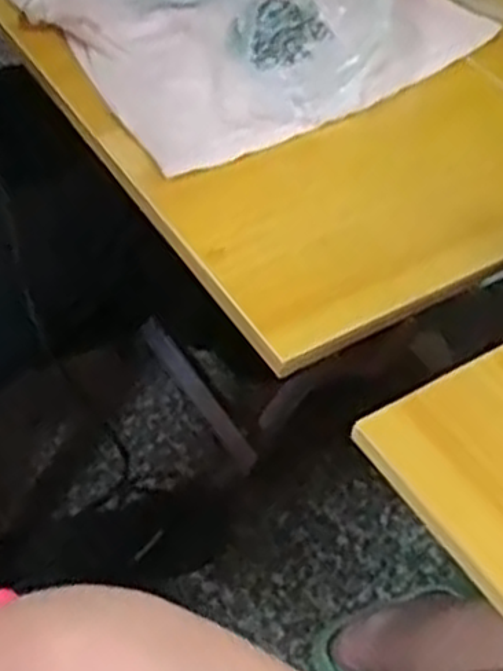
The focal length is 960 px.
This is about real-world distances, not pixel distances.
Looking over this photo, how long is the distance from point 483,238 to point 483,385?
0.523 feet

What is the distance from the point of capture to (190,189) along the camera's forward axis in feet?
2.047

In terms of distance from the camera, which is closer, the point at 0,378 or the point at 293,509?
the point at 0,378

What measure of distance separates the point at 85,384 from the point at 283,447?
23.5 centimetres

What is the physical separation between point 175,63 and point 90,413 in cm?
50.9

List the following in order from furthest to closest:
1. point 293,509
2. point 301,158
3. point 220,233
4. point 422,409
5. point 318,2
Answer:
1. point 293,509
2. point 318,2
3. point 301,158
4. point 220,233
5. point 422,409

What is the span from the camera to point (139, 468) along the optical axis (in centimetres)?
108.5

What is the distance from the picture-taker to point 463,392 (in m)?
0.494

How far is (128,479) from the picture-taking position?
3.430ft

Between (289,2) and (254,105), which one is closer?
(254,105)

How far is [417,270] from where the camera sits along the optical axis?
0.601m

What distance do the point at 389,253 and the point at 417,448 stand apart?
0.173 m

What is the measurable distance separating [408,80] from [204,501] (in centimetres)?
52.1

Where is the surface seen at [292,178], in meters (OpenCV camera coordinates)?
(0.027, -0.107, 0.651)

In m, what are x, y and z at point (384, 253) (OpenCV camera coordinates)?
(0.083, -0.052, 0.611)

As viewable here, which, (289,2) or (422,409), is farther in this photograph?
(289,2)

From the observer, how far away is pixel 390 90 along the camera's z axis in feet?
2.357

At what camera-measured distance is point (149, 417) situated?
3.707ft

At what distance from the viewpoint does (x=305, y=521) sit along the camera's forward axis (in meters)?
1.058

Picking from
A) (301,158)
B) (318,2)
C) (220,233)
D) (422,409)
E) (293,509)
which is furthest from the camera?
(293,509)

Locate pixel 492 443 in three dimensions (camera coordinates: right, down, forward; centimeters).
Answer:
(11.6, 5.1, 48.2)

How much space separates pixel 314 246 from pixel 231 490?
0.508 m

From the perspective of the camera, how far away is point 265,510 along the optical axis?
3.470 ft
